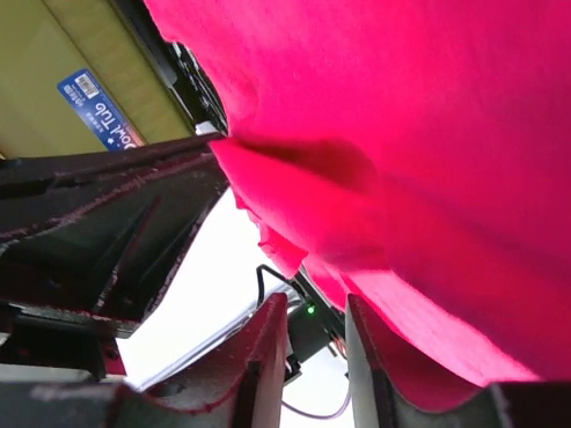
distance from the surface at (539, 321) to the surface at (461, 404), in m? About 0.046 m, straight-line.
If you stretched a string from the surface at (72, 207) straight to the surface at (234, 347), how long would it be, in m? Looks like 0.090 m.
What depth does the camera see the surface at (72, 207) at, in m? Looks like 0.155 m.
Give an estimate of the distance between the surface at (496, 96) and the surface at (131, 294). (Unit: m) Roughly 0.164 m.
Depth check: is the surface at (496, 96) in front of the surface at (234, 347) from the camera's point of view? yes
